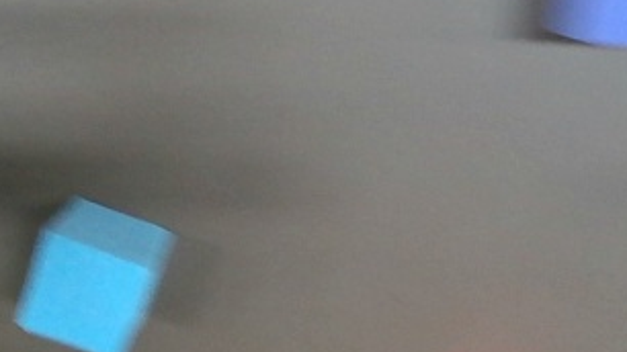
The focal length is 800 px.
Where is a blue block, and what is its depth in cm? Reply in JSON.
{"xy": [97, 277], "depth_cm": 41.4}
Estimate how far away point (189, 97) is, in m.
0.46
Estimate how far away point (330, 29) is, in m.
0.45
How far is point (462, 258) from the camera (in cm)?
47.7
